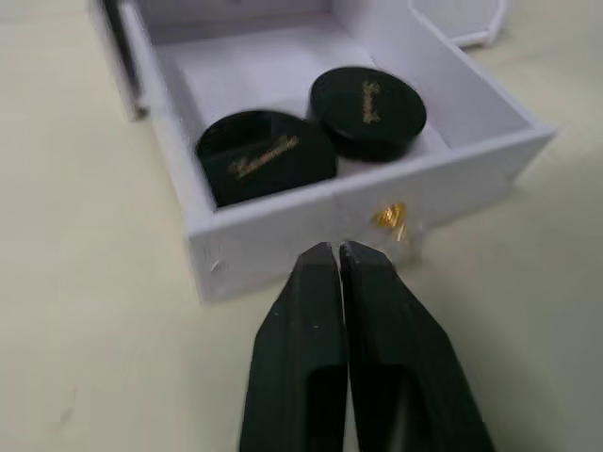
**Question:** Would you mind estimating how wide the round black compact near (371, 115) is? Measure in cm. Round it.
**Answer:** 5

